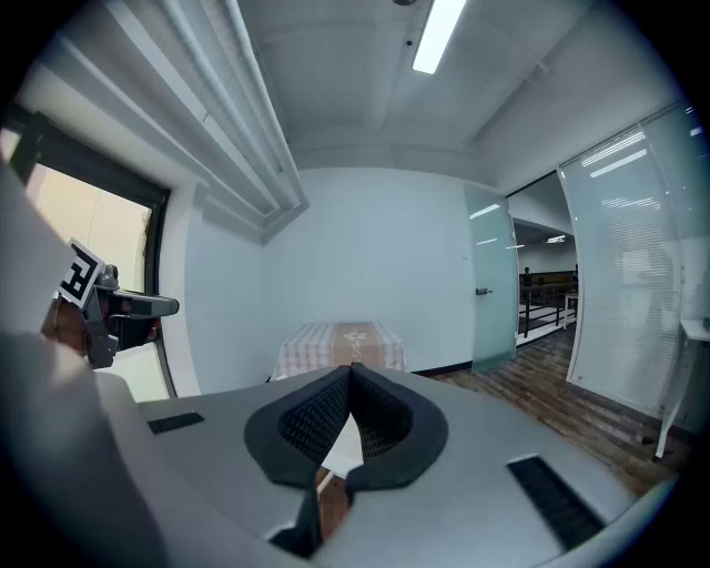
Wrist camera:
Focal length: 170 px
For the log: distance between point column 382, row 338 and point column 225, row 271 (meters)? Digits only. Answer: 1.28
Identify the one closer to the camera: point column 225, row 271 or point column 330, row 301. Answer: point column 225, row 271
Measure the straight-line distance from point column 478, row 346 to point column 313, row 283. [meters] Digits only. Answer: 2.04
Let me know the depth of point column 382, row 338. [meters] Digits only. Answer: 1.12
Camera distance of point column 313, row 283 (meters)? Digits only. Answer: 1.70
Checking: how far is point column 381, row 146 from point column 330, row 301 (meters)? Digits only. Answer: 2.05
